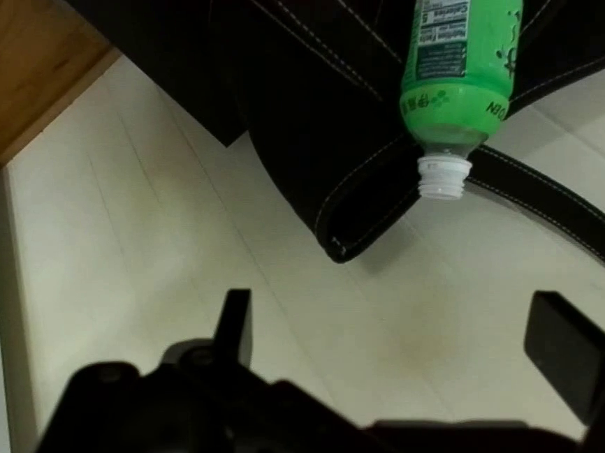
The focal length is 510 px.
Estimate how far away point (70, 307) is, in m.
0.747
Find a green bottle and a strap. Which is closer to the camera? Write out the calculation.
Green bottle: at (463, 49), depth ≈ 28.9 cm
Strap: at (575, 216), depth ≈ 43.6 cm
Compare the depths: 28.9 < 43.6
Answer: green bottle
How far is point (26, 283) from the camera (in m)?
0.824
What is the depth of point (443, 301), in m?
0.483
